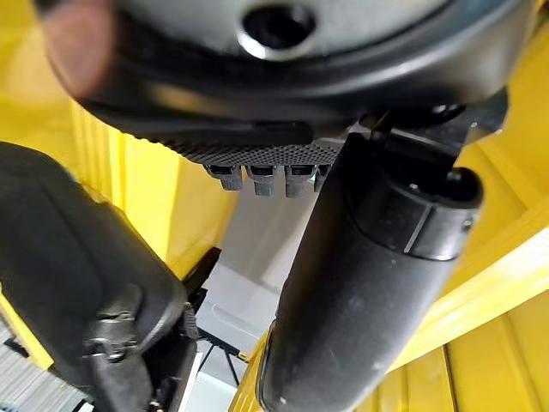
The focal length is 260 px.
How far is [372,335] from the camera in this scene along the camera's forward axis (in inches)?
2.91

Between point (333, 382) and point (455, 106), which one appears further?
point (333, 382)

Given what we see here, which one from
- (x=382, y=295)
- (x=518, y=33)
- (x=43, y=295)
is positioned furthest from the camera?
(x=43, y=295)

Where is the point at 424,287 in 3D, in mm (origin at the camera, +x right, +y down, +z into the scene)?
(35, 18, 66)

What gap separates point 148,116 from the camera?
6.3cm

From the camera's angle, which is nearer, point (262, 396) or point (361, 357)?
point (361, 357)

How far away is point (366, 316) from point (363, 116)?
5.2 centimetres

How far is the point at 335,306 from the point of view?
0.238ft

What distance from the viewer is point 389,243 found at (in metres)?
0.062

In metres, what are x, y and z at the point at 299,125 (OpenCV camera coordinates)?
(0.003, -0.023, 0.065)

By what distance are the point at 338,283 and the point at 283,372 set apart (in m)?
0.046

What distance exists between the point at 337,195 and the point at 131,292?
17.6 cm

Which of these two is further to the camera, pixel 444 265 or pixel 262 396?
pixel 262 396

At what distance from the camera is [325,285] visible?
0.073 meters

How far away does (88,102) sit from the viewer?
0.061 meters

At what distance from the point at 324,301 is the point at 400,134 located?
48 millimetres

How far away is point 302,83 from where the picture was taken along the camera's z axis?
0.053 m

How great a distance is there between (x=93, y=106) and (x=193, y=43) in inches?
1.26

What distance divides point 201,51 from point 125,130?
3.4cm

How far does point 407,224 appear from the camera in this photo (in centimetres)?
5.9

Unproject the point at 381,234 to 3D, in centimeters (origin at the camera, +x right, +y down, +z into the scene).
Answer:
(2.2, 0.4, 6.1)

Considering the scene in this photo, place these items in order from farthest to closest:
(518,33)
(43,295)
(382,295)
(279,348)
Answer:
(43,295) → (279,348) → (382,295) → (518,33)

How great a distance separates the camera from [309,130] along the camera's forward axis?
0.067 meters
